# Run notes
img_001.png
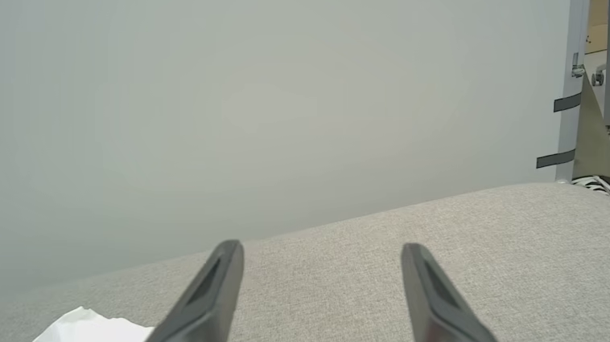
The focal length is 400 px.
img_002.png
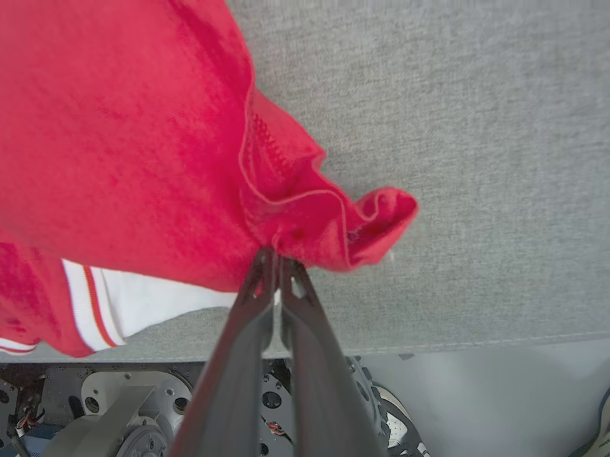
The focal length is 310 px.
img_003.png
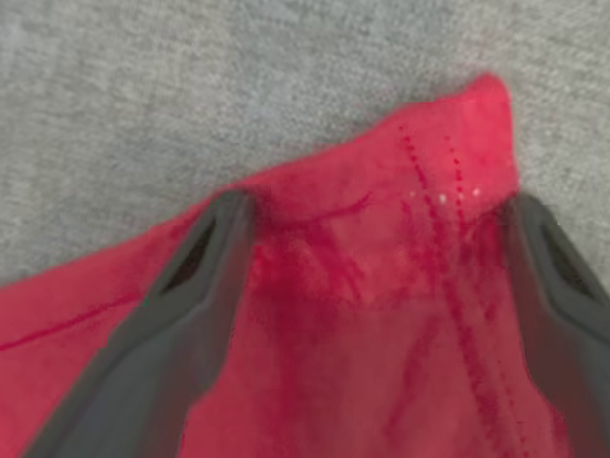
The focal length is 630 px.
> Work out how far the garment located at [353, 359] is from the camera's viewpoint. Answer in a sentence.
The picture puts the garment located at [353, 359] at a depth of 104 millimetres.
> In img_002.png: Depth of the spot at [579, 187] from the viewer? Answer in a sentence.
The spot at [579, 187] has a depth from the camera of 124 millimetres.
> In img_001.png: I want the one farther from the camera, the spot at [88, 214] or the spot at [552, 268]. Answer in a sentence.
Checking the spot at [88, 214] against the spot at [552, 268], the farther from the camera turns out to be the spot at [88, 214].
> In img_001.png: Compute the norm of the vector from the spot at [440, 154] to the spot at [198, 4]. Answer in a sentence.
The spot at [198, 4] lies at a distance from the spot at [440, 154] of about 431 millimetres.
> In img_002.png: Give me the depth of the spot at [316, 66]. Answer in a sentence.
Looking through the camera, the spot at [316, 66] is about 111 millimetres away.
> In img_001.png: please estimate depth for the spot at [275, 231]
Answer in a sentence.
The scene depth at the spot at [275, 231] is 697 millimetres.
